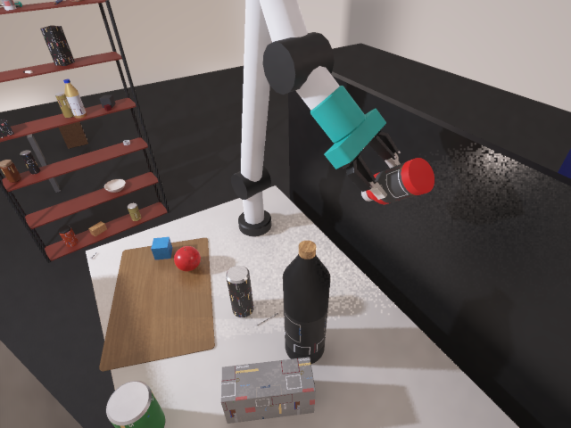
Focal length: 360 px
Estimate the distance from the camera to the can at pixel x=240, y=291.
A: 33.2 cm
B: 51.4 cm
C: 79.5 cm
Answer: C
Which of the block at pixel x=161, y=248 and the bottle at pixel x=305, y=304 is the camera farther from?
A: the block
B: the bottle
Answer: A
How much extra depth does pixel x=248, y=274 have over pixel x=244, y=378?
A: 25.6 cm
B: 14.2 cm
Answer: B
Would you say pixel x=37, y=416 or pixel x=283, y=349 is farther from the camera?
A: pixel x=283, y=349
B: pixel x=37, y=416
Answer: B
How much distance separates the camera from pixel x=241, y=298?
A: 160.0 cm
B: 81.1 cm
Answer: B
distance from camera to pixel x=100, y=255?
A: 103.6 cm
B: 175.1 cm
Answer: A
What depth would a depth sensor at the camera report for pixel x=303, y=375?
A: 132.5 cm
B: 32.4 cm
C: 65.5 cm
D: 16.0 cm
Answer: C
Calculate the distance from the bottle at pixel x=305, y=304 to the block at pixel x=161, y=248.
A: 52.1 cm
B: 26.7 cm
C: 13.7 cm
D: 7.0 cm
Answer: A
